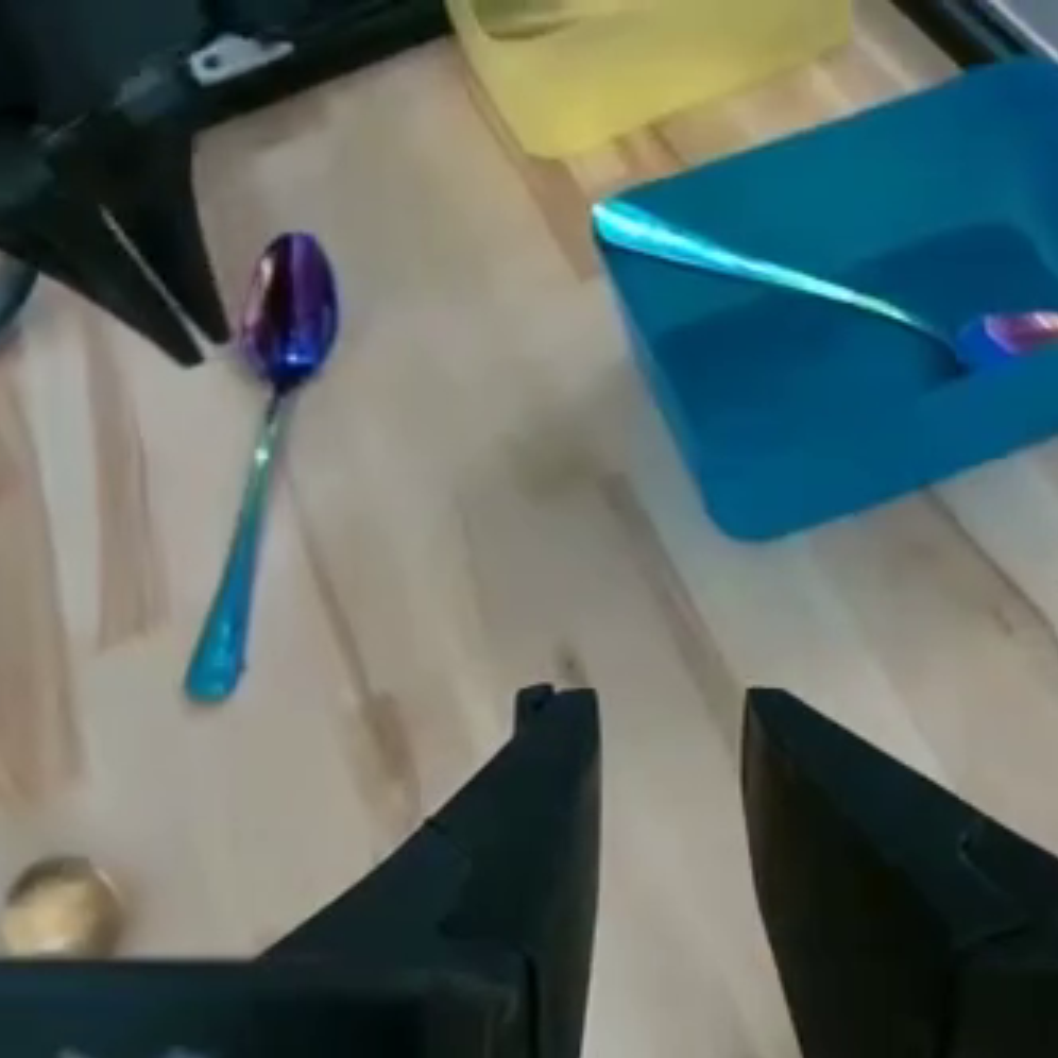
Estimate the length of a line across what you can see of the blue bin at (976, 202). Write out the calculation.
True span ≈ 13.5 cm
Edges: (870, 110), (991, 456)
Span in pixels = √((991 - 870)² + (456 - 110)²) = 367 px
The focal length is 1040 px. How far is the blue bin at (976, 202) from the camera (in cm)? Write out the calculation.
Depth = focal length · true span / span in pixels = 1040 · 13.5 / 367 = 38.3 cm
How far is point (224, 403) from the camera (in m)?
0.439
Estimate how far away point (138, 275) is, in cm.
32.6
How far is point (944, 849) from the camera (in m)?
0.072
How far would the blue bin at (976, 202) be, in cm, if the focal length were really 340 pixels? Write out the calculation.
Depth = focal length · true span / span in pixels = 340 · 13.5 / 367 = 12.5 cm
